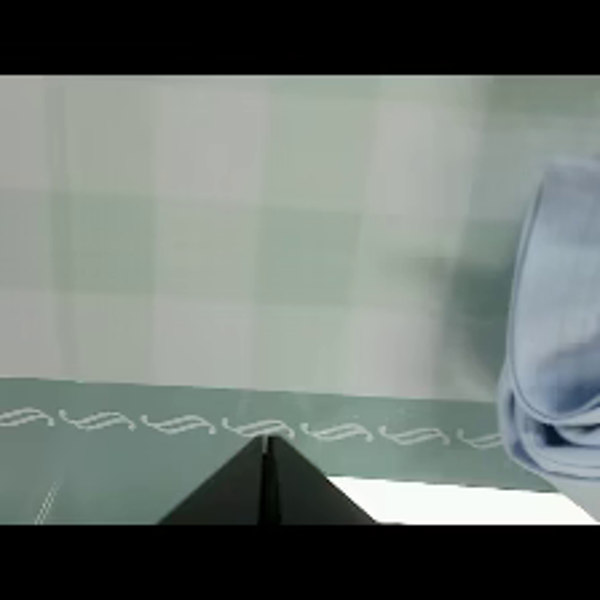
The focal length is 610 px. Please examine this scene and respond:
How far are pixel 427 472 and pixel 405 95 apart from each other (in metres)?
0.179

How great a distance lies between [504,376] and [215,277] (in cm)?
14.2

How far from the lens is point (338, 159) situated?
24.5 centimetres

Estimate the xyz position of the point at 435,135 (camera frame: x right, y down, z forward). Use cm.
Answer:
(6.9, -7.8, 24.2)

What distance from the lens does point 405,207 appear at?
0.254 m

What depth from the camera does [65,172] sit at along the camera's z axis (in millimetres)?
244

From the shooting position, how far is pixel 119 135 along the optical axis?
23.8 centimetres

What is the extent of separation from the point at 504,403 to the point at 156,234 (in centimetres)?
17.8

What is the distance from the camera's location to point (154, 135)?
0.239 meters

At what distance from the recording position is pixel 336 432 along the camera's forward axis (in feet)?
0.972

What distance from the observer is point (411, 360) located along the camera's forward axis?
0.284m

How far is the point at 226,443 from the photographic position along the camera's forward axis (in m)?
0.298

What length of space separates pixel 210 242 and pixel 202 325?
0.125ft

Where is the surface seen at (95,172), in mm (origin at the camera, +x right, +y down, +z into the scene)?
(-66, -64, 244)

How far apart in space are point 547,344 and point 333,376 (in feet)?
0.325

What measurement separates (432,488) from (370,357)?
3.26 inches

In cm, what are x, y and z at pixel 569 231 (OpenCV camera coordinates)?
(13.0, -4.3, 25.9)

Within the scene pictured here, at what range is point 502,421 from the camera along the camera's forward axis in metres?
0.294
